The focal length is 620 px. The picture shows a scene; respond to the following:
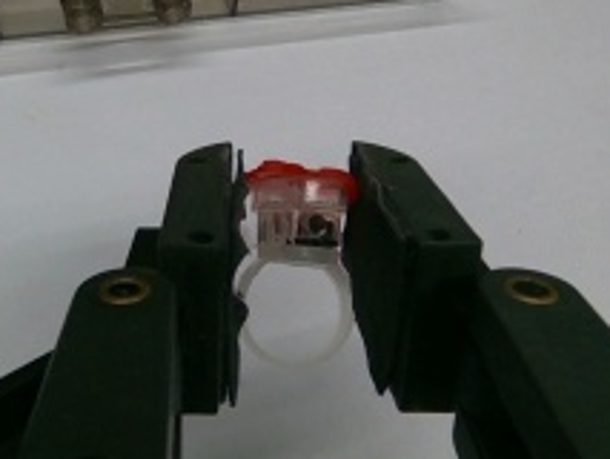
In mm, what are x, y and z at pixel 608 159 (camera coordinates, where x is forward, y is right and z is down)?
(200, 94, -22)

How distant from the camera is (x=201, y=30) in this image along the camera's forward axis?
188 mm

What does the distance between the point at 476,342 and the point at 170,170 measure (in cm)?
10.3

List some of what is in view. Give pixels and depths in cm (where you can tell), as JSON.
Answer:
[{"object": "metal handle", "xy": [124, 1], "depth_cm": 16.6}, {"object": "toy ring", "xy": [296, 265]}]

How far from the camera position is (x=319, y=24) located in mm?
201

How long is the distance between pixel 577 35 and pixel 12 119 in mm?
193

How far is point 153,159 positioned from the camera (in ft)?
0.528

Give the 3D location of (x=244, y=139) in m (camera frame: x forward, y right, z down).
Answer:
(0.171, -0.017, -0.025)

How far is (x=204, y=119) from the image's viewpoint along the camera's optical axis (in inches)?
6.74

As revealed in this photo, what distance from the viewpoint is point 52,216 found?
0.481ft

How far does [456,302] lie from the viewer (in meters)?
0.084

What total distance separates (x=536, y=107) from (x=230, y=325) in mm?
157

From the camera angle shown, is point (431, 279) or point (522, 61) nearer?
point (431, 279)

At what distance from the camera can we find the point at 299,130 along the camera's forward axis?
177 mm

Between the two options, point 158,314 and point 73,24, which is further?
point 73,24

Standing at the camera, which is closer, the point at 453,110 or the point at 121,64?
the point at 121,64

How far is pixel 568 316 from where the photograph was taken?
0.240 ft

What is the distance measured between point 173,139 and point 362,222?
83 mm
